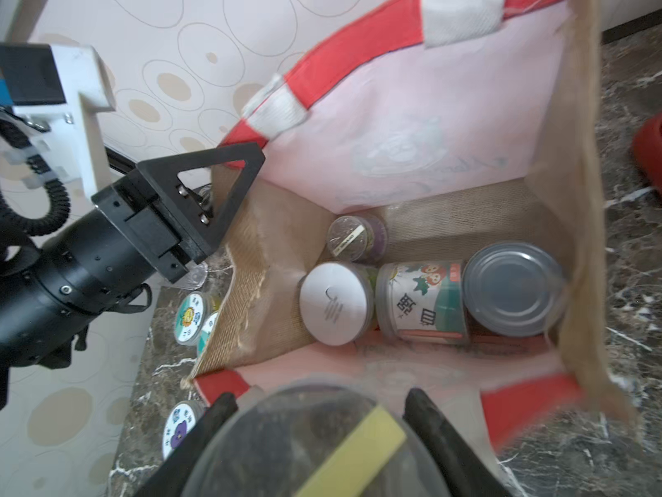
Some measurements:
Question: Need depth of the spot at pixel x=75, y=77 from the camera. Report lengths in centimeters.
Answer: 15.5 cm

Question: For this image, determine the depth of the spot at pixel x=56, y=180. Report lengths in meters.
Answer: 0.175 m

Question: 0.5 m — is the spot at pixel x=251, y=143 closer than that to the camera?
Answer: Yep

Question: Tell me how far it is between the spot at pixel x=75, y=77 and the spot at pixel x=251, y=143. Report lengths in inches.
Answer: 4.0 in

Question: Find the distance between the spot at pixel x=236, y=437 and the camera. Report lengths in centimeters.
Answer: 6.7 cm

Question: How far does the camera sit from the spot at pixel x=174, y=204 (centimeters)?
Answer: 16.6 cm

